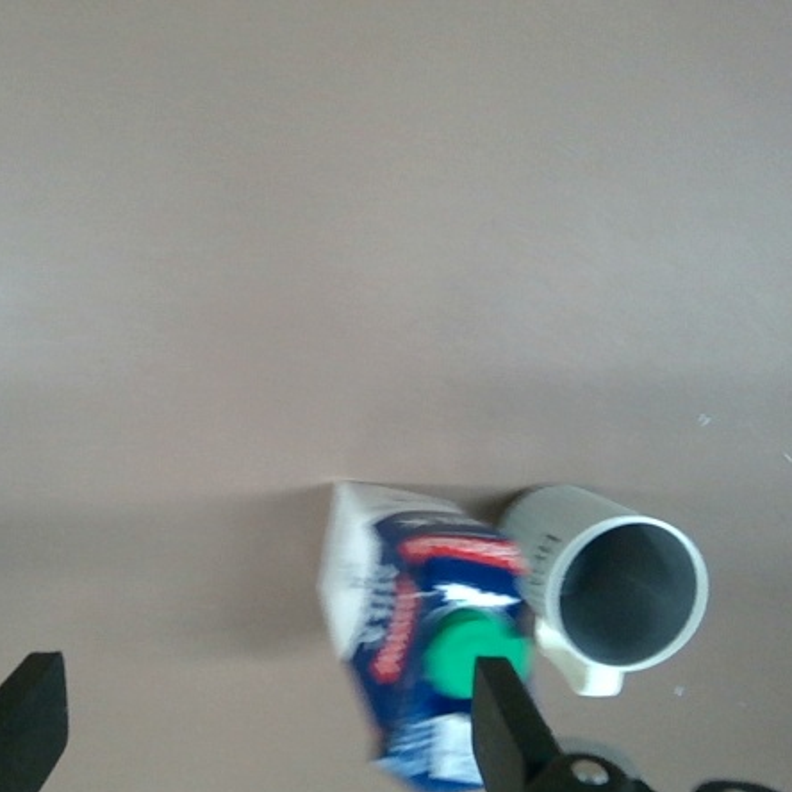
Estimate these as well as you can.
Prompt: How far does the TCP still need to travel forward to reach the level of the cup at x=614, y=587?
Response: about 25.5 cm

Prompt: Is the cup at x=614, y=587 left or right of the gripper, and by how much?
Response: right 19.5 cm

